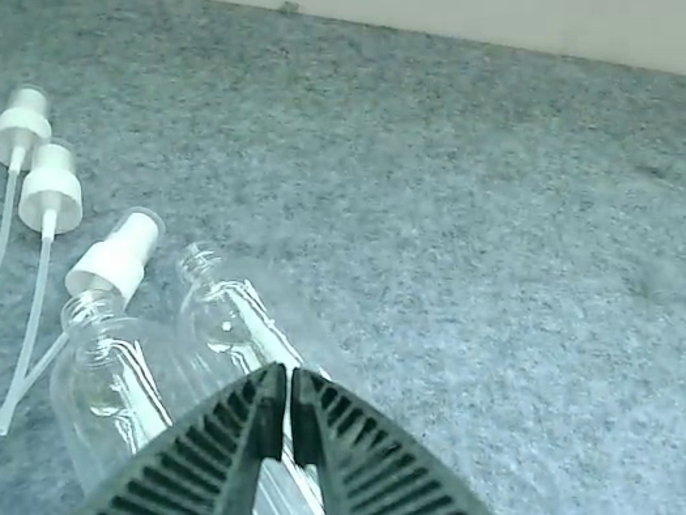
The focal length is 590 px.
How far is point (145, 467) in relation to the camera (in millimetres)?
89

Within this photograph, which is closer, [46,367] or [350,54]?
[46,367]

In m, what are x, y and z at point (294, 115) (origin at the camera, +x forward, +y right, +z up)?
(0.324, -0.027, 0.078)

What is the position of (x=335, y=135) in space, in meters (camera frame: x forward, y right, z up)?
(0.318, -0.004, 0.066)

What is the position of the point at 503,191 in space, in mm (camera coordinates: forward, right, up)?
(311, 84, 35)

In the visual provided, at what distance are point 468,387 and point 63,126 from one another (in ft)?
0.732

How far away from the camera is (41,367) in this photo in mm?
198

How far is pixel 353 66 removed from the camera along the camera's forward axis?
370 millimetres

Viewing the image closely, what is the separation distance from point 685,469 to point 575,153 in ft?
0.626

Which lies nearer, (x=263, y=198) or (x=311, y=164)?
(x=263, y=198)

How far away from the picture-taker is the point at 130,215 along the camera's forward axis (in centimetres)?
25.2

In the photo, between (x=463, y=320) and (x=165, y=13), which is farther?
(x=165, y=13)

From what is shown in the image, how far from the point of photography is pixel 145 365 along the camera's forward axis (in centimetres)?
17.9

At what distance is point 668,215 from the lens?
1.060ft

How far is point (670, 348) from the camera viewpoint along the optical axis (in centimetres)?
25.6

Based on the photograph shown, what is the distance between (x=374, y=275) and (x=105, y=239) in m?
0.113

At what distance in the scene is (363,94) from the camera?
1.152ft

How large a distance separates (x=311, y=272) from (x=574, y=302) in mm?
118

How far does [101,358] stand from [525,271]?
18.6 centimetres

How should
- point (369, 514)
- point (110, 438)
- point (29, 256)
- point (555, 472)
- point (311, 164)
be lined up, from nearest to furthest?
1. point (369, 514)
2. point (110, 438)
3. point (555, 472)
4. point (29, 256)
5. point (311, 164)

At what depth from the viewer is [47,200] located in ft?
0.740

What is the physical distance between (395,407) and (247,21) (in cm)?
28.3

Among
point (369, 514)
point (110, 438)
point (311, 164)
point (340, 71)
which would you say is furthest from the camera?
point (340, 71)
